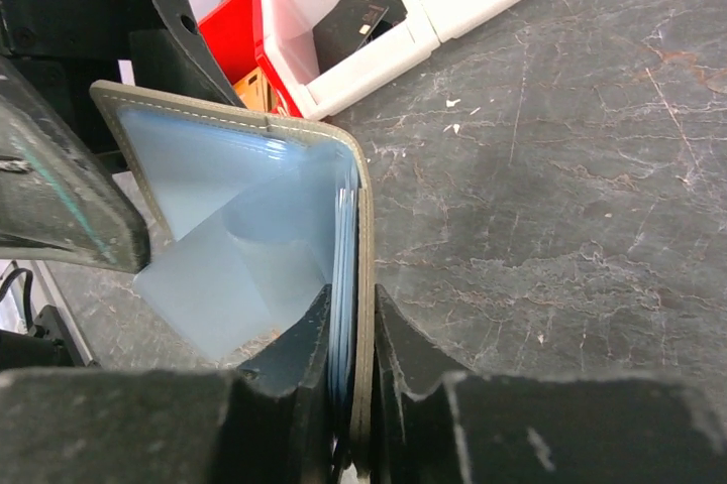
How far does the taupe card holder near [251, 176] sit from the gripper fingertips? Roughly is fine.
Answer: Roughly 51 millimetres.
